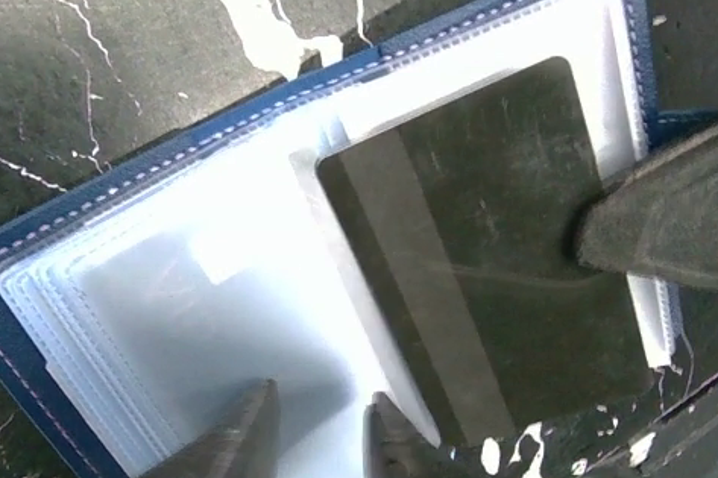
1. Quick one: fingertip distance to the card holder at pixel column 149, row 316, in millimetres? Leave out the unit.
41
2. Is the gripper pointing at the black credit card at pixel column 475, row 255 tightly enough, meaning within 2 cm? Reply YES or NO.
NO
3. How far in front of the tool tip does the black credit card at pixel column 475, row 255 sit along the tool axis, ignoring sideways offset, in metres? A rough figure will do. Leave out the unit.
0.02
